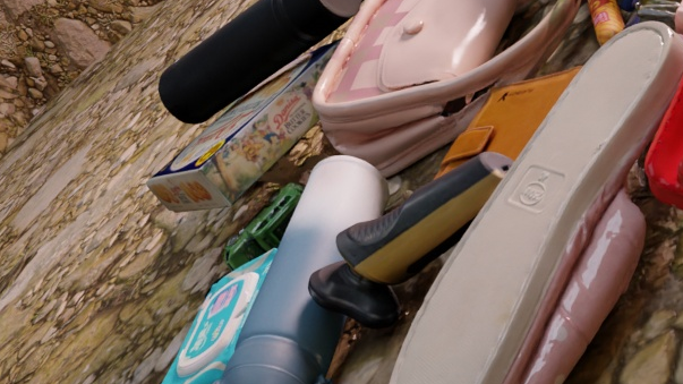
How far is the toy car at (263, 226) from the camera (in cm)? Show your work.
Opposite edges: (302, 187), (226, 265)
Actual size parallel to the image plane ≈ 9.2 cm
Size in pixels = sqrt((302 - 226)^2 + (265 - 187)^2) = 109 px
Focal length ≈ 1040 px
Depth = focal length * actual size / size in pixels = 1040 * 9.2 / 109 = 87.8 cm
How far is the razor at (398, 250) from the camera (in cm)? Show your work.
Opposite edges: (491, 151), (358, 323)
Actual size parallel to the image plane ≈ 13.4 cm
Size in pixels = sqrt((491 - 358)^2 + (323 - 151)^2) = 217 px
Depth = focal length * actual size / size in pixels = 1040 * 13.4 / 217 = 64.2 cm
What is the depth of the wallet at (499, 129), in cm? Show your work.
Opposite edges: (437, 175), (579, 68)
Actual size parallel to the image plane ≈ 12.0 cm
Size in pixels = sqrt((579 - 437)^2 + (175 - 68)^2) = 178 px
Depth = focal length * actual size / size in pixels = 1040 * 12.0 / 178 = 70.1 cm
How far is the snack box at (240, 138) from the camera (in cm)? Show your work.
Opposite edges: (163, 205), (335, 46)
Actual size parallel to the image plane ≈ 21.8 cm
Size in pixels = sqrt((335 - 163)^2 + (205 - 46)^2) = 234 px
Depth = focal length * actual size / size in pixels = 1040 * 21.8 / 234 = 96.9 cm
